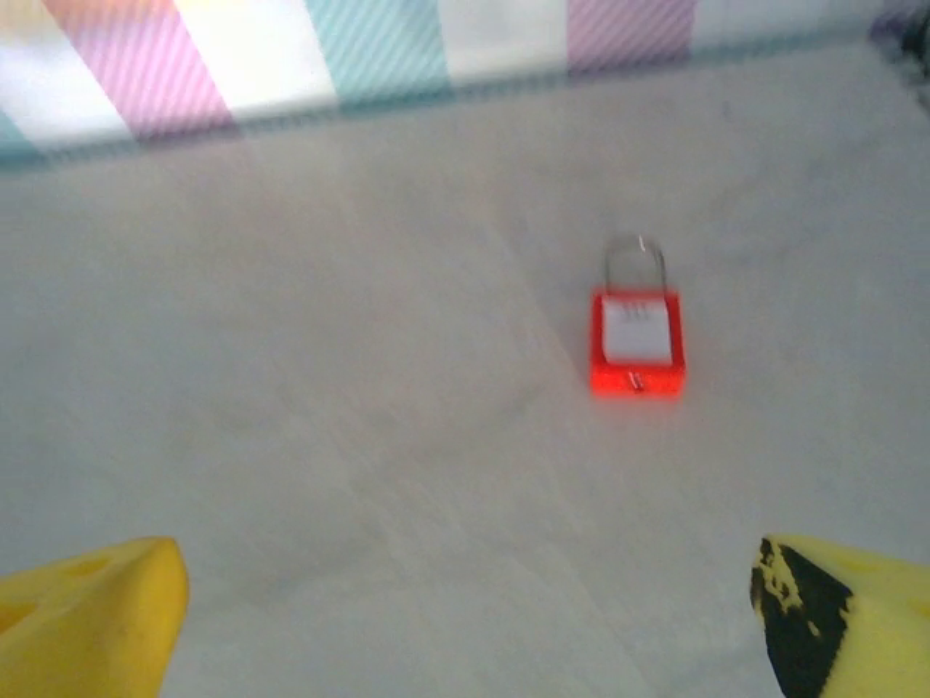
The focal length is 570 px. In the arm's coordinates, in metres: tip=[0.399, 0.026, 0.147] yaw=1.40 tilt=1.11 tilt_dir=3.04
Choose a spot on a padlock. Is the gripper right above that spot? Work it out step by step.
Padlock: at (637, 338)
Going straight down, the gripper lands at: (518, 679)
Error right in the picture ≈ 0.060 m
Error up in the picture ≈ 0.124 m
Picture right, in the arm's axes = (cos(yaw), sin(yaw)) = (cos(1.40), sin(1.40)) = (0.170, 0.985)
Picture up, in the arm's axes = (-sin(yaw), cos(yaw)) = (-0.985, 0.170)
Move = error right × picture right + error up × picture up = 0.060 × (0.170, 0.985) + 0.124 × (-0.985, 0.170) = (-0.112, 0.080) m
Goal = tip + move = (0.399, 0.026) + (-0.112, 0.080) = (0.287, 0.106) m
Length of the move = √((-0.112)² + 0.080²) = 0.138 m
Lined up (within 0.02 m)? 0.138 ≥ 0.02, so no
